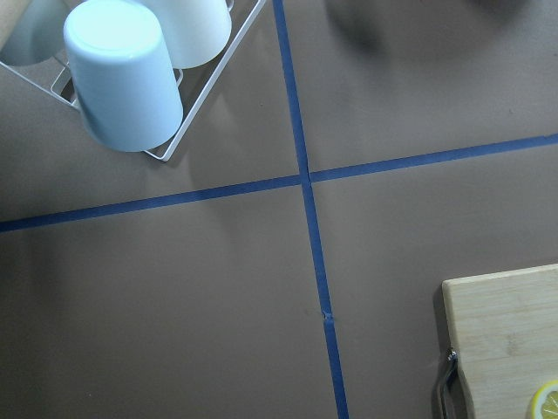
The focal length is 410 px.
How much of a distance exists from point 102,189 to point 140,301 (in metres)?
0.117

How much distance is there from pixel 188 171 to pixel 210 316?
143mm

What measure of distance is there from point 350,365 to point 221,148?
244mm

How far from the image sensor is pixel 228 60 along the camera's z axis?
40.5cm

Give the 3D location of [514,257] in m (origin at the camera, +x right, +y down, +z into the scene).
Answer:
(0.224, 0.044, 0.386)

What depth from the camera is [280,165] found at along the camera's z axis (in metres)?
0.398

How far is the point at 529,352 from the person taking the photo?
36.8 cm

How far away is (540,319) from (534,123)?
0.185 meters

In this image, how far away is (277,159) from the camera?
0.398 metres

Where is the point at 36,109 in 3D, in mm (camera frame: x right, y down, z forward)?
(-246, -103, 409)

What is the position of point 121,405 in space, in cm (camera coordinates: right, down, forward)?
(-15.3, 18.7, 39.2)

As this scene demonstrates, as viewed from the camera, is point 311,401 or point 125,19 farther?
point 311,401

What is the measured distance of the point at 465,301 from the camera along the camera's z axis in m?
0.372

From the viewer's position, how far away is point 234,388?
0.389m

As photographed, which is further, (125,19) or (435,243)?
(435,243)

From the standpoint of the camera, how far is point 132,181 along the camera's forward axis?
402mm

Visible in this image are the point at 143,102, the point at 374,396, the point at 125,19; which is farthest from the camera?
the point at 374,396

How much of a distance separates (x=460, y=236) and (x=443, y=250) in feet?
0.070

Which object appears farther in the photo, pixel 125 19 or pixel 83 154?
pixel 83 154

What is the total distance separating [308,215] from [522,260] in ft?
0.683

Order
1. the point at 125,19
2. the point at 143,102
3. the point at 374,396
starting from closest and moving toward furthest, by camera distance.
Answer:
1. the point at 125,19
2. the point at 143,102
3. the point at 374,396

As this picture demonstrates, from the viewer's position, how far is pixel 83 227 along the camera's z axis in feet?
1.316

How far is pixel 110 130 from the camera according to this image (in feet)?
0.941
